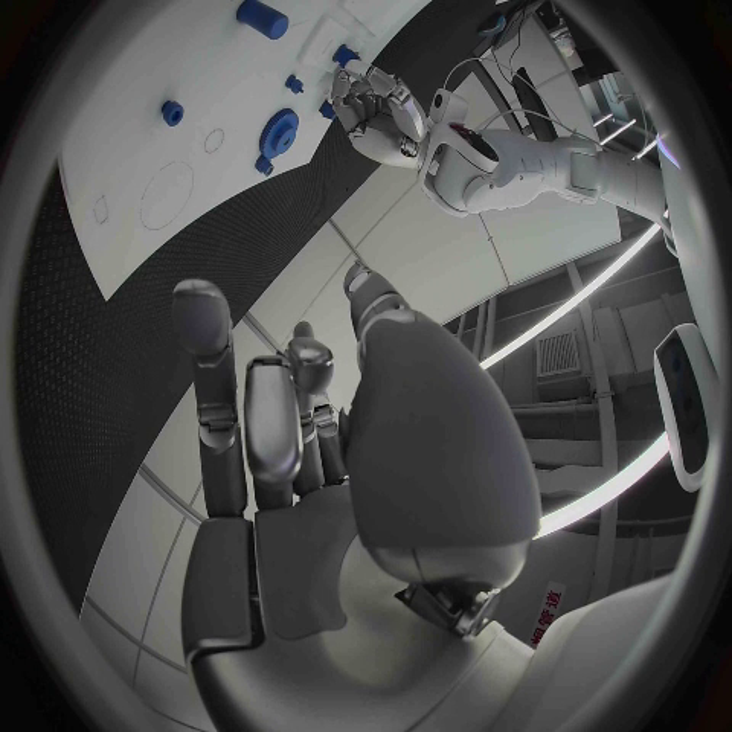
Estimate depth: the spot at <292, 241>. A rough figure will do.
76 cm.
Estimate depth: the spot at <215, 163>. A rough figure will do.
15 cm.
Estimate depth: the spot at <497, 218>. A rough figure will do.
122 cm.
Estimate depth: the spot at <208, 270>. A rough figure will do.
31 cm.
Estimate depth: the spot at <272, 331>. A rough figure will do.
139 cm.
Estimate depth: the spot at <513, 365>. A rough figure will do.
261 cm.
